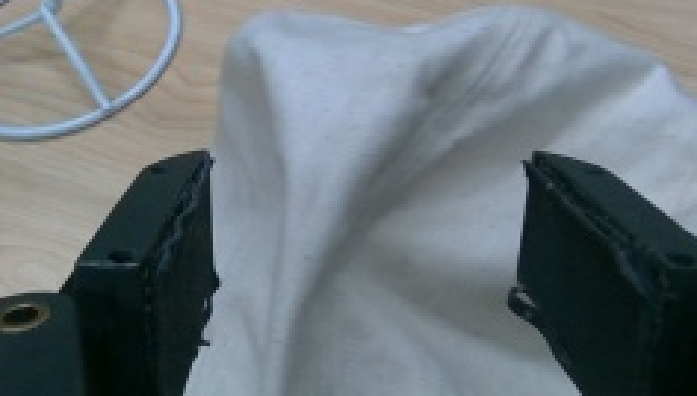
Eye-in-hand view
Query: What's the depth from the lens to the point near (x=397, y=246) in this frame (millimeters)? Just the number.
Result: 190
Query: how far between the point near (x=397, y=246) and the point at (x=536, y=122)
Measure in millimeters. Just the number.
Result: 60
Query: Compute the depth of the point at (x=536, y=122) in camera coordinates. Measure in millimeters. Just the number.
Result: 205
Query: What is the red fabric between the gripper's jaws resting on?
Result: The fabric is whitish, on a wood-grain surface.
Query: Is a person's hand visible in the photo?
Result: No, there is no hand in view.
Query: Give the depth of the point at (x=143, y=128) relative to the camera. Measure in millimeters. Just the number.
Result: 315
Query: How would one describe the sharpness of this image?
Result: Somewhat soft and low in resolution.
